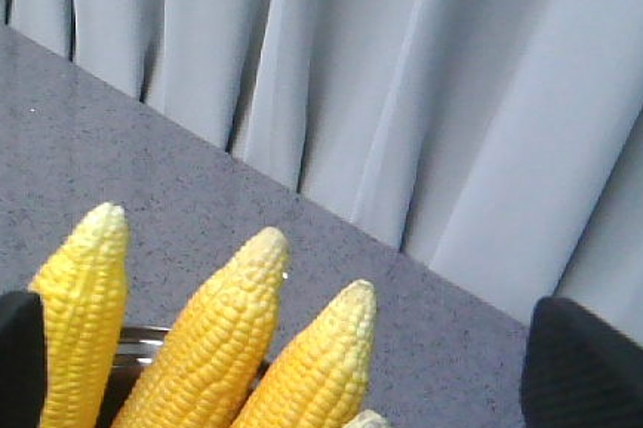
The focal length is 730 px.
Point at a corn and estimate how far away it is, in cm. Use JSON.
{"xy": [185, 399], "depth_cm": 32.0}
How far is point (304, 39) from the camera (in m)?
0.640
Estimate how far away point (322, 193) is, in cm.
71.3
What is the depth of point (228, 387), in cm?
32.2
